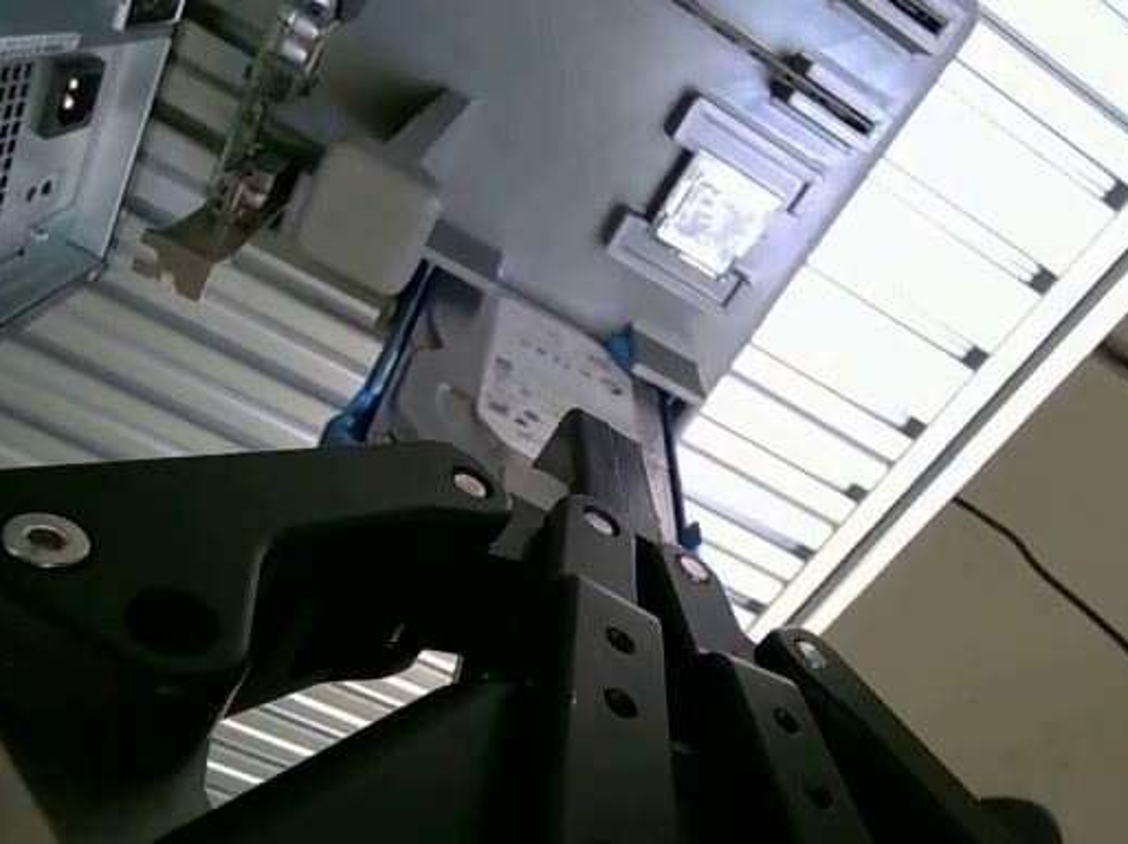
the square silver processor chip seen at 717,212 est. width (cm):
3.8
the square silver processor chip seen at 717,212 depth (from camera) (cm):
32.3
